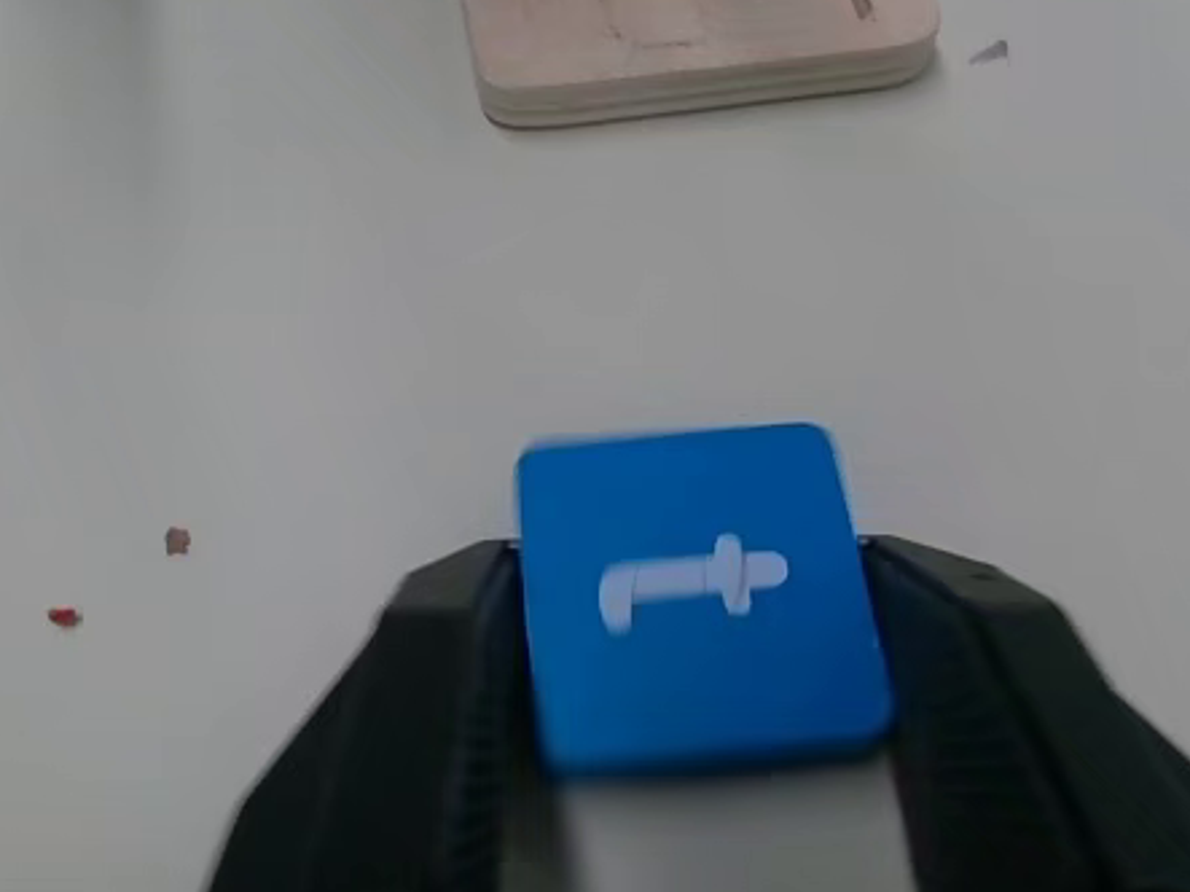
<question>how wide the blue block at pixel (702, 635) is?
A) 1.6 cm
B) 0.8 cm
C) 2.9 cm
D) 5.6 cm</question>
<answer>C</answer>
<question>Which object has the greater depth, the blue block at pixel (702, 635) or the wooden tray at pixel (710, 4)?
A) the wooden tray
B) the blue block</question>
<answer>A</answer>
